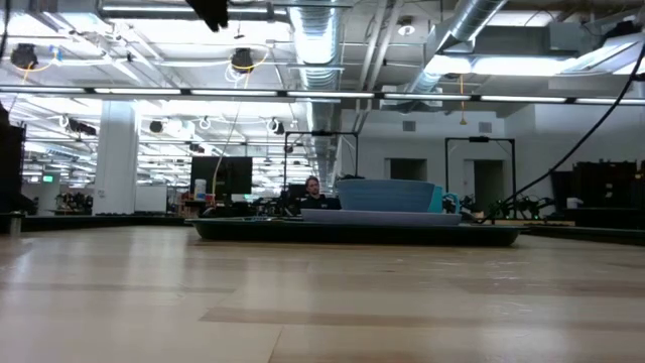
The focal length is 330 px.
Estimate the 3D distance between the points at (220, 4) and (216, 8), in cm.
0.9
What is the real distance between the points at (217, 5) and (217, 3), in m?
0.003
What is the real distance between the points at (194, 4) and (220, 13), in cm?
4.9
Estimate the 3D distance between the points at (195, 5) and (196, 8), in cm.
0.5
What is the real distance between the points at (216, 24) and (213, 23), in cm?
0.5
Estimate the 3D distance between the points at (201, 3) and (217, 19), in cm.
4.6
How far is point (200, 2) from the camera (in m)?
0.53
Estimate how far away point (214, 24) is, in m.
0.55
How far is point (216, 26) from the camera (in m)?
0.55
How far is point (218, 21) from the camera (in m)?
0.52
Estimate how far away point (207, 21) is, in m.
0.54
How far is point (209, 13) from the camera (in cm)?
54.2
